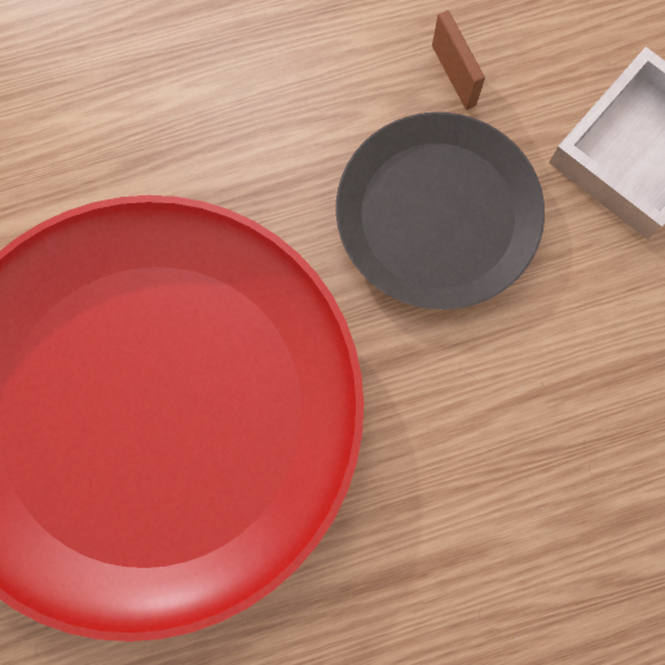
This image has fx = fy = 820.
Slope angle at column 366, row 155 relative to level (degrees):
36°
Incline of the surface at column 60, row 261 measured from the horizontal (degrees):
33°
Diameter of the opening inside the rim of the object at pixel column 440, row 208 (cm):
13.4 centimetres
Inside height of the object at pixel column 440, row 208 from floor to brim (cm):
1.1 centimetres
